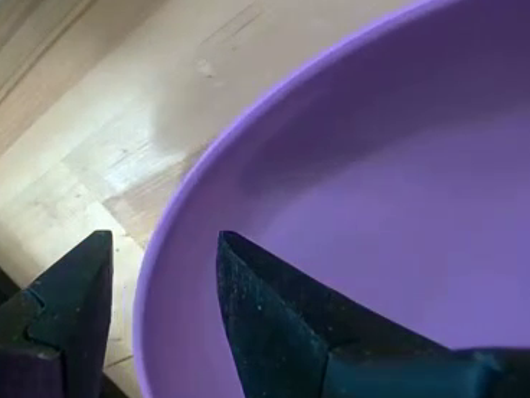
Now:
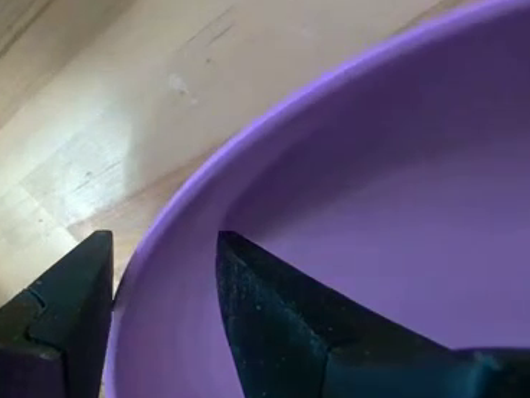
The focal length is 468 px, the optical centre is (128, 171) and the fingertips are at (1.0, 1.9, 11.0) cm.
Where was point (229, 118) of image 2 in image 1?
[246, 98]
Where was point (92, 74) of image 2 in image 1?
[131, 61]
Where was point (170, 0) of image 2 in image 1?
out of view
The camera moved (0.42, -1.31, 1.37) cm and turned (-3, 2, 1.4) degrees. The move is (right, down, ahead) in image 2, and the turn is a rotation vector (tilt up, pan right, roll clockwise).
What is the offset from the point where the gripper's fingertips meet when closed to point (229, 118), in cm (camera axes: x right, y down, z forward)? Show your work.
In image 1: (246, 98)
Lens distortion: small
Corrected for the turn = (246, 98) rotated by (3, -2, -1.4) degrees = (228, 71)
Disparity in y = 71 - 118 = -47 px
Pixels from centre = 71 - 171 = -100 px
Depth = (focal length * move down - pixels from centre * move ahead) / disparity = (468 * (-1.31) - (-100) * 1.37) / (-47) = (-613.08 - (-137)) / (-47) = -476.08 / (-47) = 10.1 cm
Right of the camera = (x - centre x) * depth / focal length = (229 - 128) * 10.1 / 468 = 2.2 cm
Down from the camera = (y - centre y) * depth / focal length = (118 - 171) * 10.1 / 468 = -1.1 cm
From the fingertips = (right, down, depth) - fingertips = (2.2, -1.1, 10.1) - (1.0, 1.9, 11.0) = (1.2, -3.0, -0.9) cm
If I closed now, would that point be between the fingertips? no
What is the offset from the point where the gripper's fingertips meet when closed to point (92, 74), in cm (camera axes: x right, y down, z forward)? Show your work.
In image 1: (131, 61)
Lens distortion: small
Corrected for the turn = (131, 61) rotated by (3, -2, -1.4) degrees = (112, 35)
Disparity in y = 35 - 74 = -39 px
Pixels from centre = 35 - 171 = -136 px
Depth = (focal length * move down - pixels from centre * move ahead) / disparity = (468 * (-1.31) - (-136) * 1.37) / (-39) = (-613.08 - (-186.32)) / (-39) = -426.76 / (-39) = 10.9 cm
Right of the camera = (x - centre x) * depth / focal length = (92 - 128) * 10.9 / 468 = -0.8 cm
Down from the camera = (y - centre y) * depth / focal length = (74 - 171) * 10.9 / 468 = -2.3 cm
From the fingertips = (right, down, depth) - fingertips = (-0.8, -2.3, 10.9) - (1.0, 1.9, 11.0) = (-1.8, -4.2, -0.1) cm
If I closed now, would that point be between the fingertips? no
